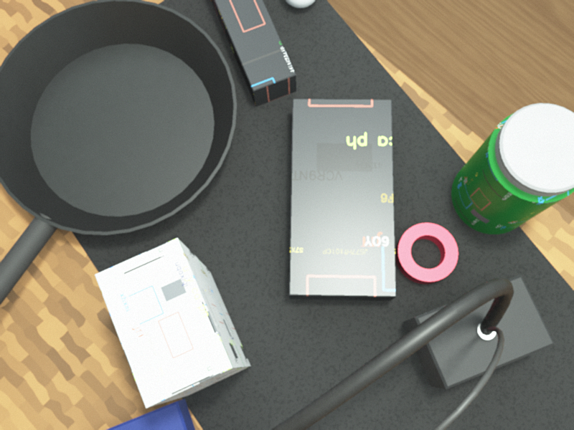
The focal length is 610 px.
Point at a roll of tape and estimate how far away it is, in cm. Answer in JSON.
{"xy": [439, 240], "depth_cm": 56.8}
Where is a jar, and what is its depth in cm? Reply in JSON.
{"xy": [517, 170], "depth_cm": 45.0}
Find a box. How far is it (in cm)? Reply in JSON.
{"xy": [171, 322], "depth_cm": 41.6}
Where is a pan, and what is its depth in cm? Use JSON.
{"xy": [109, 122], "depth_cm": 61.8}
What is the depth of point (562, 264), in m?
0.579
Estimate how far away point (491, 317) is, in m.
0.467
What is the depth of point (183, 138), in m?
0.612
